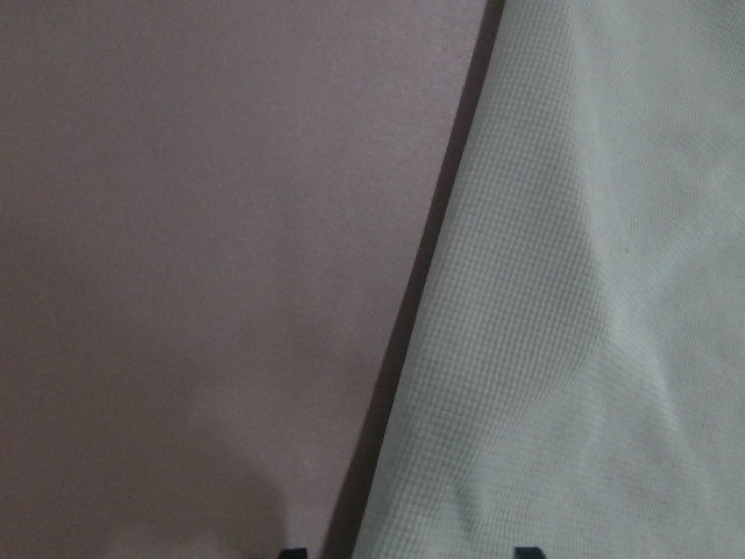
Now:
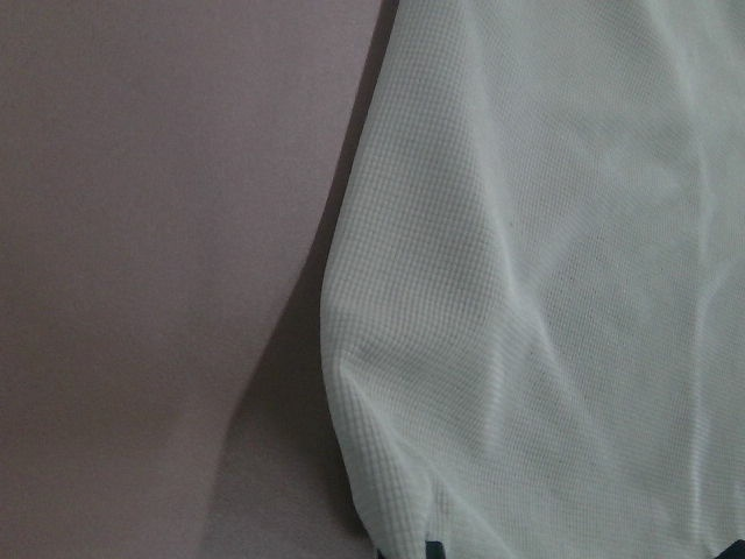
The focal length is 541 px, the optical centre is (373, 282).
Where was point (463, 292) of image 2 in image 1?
[569, 326]
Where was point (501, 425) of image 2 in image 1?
[603, 465]
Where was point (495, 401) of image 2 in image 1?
[598, 439]
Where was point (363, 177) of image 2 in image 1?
[466, 205]
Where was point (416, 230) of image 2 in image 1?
[520, 259]
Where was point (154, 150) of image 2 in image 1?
[261, 182]
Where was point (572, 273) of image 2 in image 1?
[676, 301]
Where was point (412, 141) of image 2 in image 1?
[517, 166]
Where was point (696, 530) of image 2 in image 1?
out of view
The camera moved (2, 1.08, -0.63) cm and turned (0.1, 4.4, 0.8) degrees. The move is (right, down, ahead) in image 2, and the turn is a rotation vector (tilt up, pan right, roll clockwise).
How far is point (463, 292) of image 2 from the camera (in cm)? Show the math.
Same point in image 1: (569, 326)
Lens distortion: small
Without the rotation = (569, 326) rotated by (-0.1, -4.4, -0.8) degrees = (524, 323)
Shift in x = 524 - 463 = 61 px
Pixels from centre = 524 - 373 = 151 px
Depth = (focal length * move right - pixels from centre * move ahead) / shift = (541 * 2 - 151 * (-0.63)) / 61 = (1082 - (-95.13)) / 61 = 1177.13 / 61 = 19.3 cm
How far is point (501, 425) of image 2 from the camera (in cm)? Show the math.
Same point in image 1: (603, 465)
Lens distortion: small
Without the rotation = (603, 465) rotated by (-0.1, -4.4, -0.8) degrees = (558, 458)
Shift in x = 558 - 501 = 57 px
Pixels from centre = 558 - 373 = 185 px
Depth = (focal length * move right - pixels from centre * move ahead) / shift = (541 * 2 - 185 * (-0.63)) / 57 = (1082 - (-116.55)) / 57 = 1198.55 / 57 = 21.0 cm
